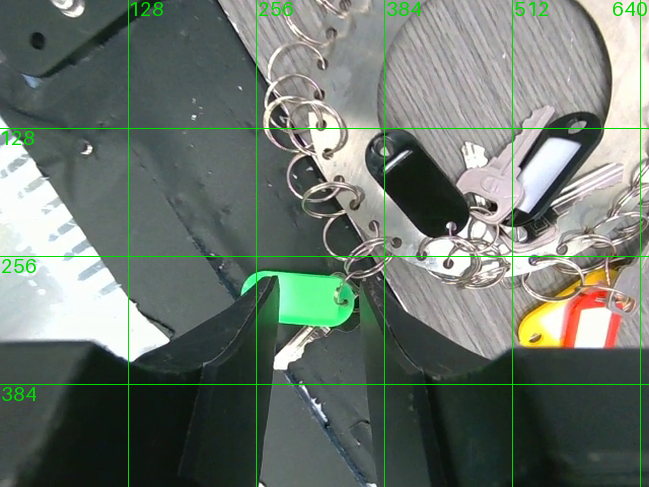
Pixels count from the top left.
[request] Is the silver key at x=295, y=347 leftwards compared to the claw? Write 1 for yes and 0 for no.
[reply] 1
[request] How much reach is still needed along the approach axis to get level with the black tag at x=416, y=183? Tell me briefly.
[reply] 0.029m ahead.
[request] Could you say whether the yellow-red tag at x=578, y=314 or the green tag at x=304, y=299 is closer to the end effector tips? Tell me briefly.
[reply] Nearer: the green tag
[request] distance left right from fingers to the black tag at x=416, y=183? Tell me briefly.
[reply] 0.036m to the right.
